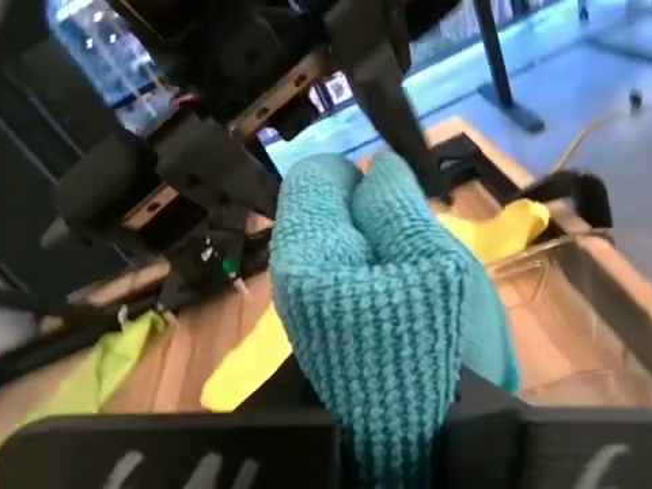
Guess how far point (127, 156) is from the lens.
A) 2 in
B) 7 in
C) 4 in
B) 7 in

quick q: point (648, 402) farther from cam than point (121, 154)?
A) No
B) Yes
B) Yes

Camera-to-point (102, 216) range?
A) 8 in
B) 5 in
A) 8 in

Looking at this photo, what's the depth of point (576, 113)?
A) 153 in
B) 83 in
B) 83 in

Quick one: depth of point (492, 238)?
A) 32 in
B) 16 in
B) 16 in

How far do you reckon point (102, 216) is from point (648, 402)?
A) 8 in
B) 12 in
B) 12 in

